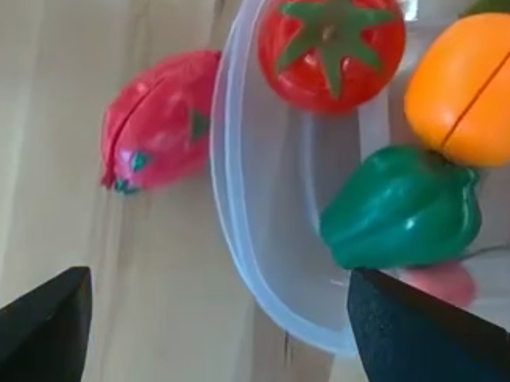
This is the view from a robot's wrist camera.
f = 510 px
**If only the right half of the picture were kept, would the red tomato at <332, 36> be cropped out?
A: yes
B: no**
B

**To get the red tomato at <332, 36> out of the picture by the longest sideways route, do I slide it left or right?
A: right
B: left**
B

